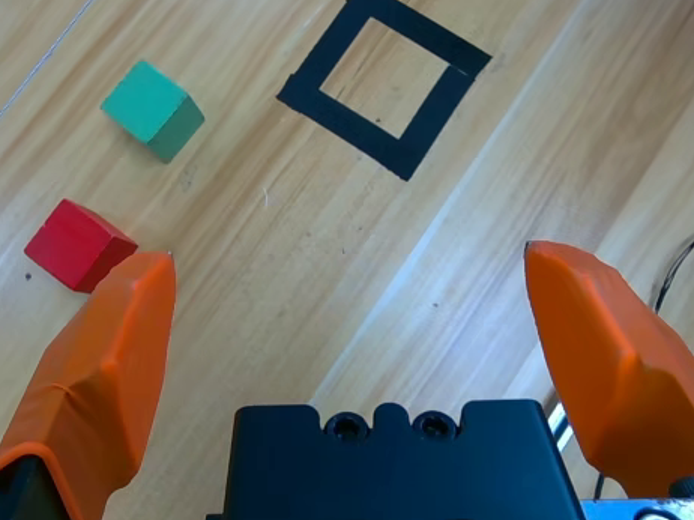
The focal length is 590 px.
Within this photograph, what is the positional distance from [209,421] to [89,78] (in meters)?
0.243

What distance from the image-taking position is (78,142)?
0.384 metres

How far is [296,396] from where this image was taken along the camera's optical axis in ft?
1.177

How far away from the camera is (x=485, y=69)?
385 mm

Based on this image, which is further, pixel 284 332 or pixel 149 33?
pixel 149 33

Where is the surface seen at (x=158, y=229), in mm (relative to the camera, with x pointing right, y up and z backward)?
(-122, 20, -375)

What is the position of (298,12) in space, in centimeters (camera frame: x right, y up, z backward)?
(-3.3, 16.8, -39.3)

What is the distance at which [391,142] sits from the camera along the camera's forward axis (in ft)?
1.245

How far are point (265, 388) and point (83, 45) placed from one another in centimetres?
26.5

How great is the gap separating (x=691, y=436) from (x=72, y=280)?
0.316 metres

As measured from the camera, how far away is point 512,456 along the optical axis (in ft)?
0.251

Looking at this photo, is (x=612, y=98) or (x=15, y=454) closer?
(x=15, y=454)

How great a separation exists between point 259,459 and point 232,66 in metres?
0.356

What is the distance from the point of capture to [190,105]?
0.354 meters

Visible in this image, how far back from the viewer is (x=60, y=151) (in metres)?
0.384

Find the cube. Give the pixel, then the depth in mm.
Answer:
[78, 244], 331 mm

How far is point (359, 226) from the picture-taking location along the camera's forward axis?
0.372m
